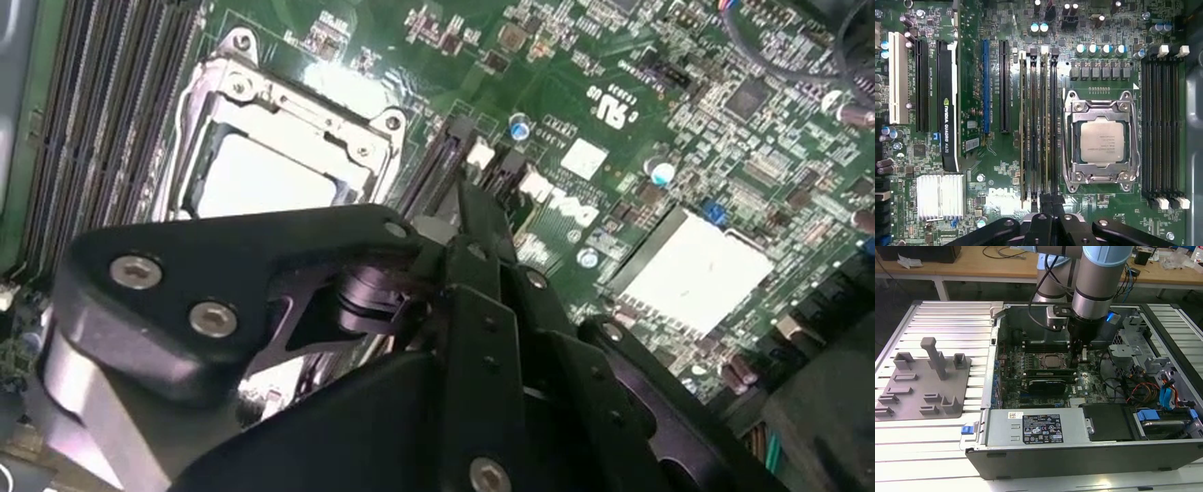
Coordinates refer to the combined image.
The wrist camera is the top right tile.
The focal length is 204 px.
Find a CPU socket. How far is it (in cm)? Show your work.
Location: (1101, 138)
Edges: (1100, 100), (1100, 183)
Apparent span = 183 - 100 = 83 px
Physical span ~ 8.2 cm
Distance from the camera = focal length * physical span / apparent span = 204 * 8.2 / 83 = 20.2 cm
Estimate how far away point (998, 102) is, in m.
0.205
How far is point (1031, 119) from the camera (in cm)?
20.3
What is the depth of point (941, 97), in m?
0.134
